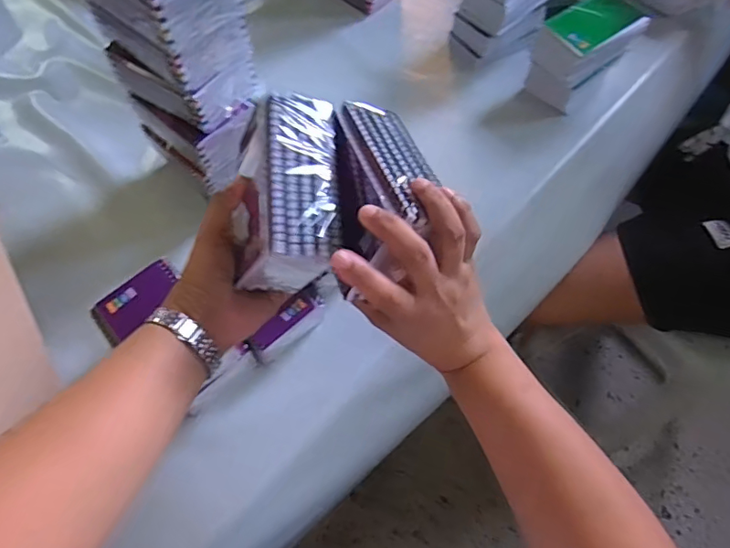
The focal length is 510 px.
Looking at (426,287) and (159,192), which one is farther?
(159,192)

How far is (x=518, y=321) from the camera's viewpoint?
74.8 cm

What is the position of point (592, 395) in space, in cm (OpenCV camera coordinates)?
(61.9, 33.0, 138.5)

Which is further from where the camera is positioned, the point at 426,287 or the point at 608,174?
the point at 608,174

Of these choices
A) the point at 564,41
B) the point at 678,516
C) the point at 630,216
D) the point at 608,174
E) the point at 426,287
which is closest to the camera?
the point at 426,287

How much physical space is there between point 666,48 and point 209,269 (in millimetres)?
823

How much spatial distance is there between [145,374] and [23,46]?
2.679 feet

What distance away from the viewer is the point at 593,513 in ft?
1.130

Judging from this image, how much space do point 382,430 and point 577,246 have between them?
403 millimetres

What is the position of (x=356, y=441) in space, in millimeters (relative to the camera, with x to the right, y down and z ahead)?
(-10, 206, 637)

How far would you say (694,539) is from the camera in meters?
1.246

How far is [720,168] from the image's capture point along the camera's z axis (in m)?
0.817

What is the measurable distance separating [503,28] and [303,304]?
0.523 metres

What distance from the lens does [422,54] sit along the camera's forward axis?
0.854 m

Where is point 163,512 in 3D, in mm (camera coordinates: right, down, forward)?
(-213, 252, 554)

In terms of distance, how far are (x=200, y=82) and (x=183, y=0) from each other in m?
0.094

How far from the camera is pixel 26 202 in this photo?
70.9 centimetres

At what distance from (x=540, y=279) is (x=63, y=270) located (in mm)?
658

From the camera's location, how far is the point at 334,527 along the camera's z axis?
1291 millimetres

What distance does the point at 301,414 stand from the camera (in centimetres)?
59.3

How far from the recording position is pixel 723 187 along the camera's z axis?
2.640 feet

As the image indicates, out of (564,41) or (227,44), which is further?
(564,41)

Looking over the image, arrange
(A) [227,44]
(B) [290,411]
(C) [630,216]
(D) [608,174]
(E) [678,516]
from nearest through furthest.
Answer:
(A) [227,44] → (B) [290,411] → (D) [608,174] → (C) [630,216] → (E) [678,516]
